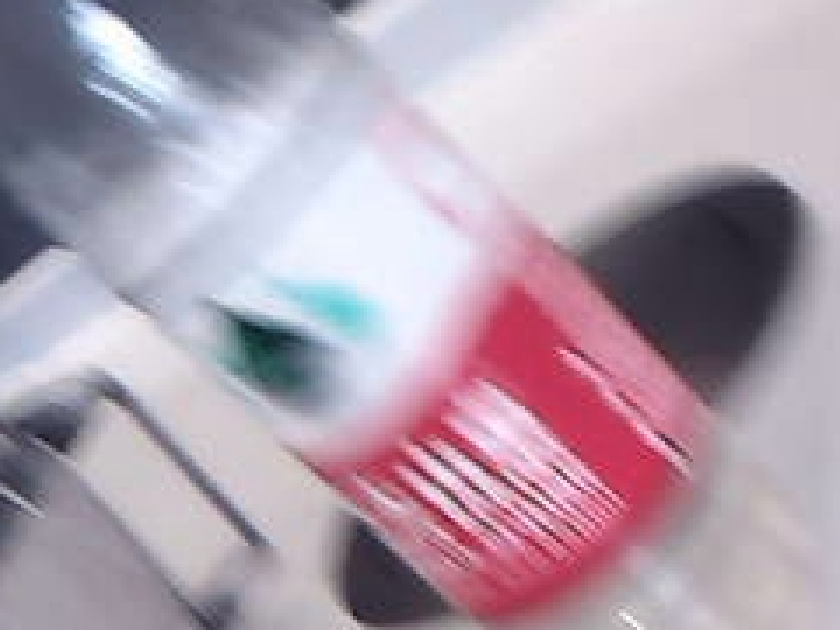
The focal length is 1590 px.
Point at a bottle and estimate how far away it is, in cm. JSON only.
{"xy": [141, 68], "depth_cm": 25.4}
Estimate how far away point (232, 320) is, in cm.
26.7
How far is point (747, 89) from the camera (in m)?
0.51
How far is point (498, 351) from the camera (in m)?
0.27
